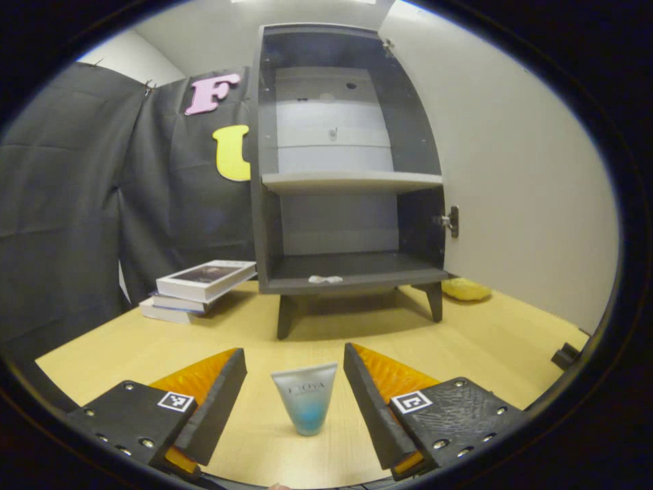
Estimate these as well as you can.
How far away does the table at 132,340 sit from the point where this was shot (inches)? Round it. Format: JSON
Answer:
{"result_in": 12}
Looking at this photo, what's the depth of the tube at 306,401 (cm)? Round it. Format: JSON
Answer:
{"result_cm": 14}
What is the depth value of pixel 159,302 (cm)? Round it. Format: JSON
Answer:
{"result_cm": 42}
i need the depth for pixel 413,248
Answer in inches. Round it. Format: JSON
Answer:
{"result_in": 22}
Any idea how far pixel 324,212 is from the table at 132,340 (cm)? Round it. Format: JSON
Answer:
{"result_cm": 65}
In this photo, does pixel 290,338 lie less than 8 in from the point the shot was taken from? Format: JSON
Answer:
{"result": false}
